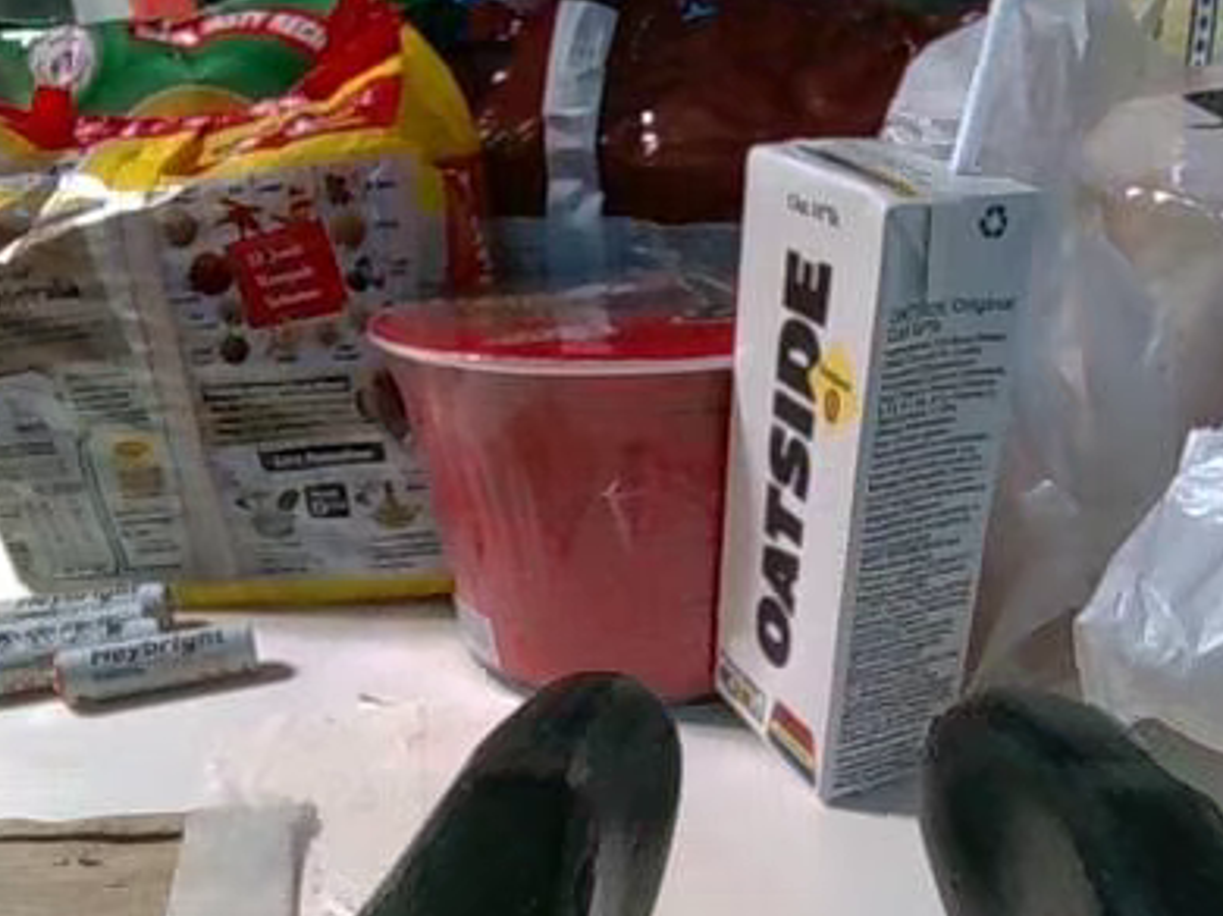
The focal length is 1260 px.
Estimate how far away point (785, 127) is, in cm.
36.3
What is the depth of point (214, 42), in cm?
41.6
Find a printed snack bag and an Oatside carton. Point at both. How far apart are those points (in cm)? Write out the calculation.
Printed snack bag: pixel (155, 290), depth ~ 33.6 cm
Oatside carton: pixel (885, 265), depth ~ 20.6 cm
Offset in the image plane ~ 17.8 cm
Depth offset = 33.6 - 20.6 = 13.0 cm
Total distance = sqrt(offset in the image plane**2 + depth offset**2) = sqrt(17.8**2 + 13.0**2) = 22.0 cm
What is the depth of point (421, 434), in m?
0.30
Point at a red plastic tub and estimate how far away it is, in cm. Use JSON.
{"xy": [566, 412], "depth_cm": 26.8}
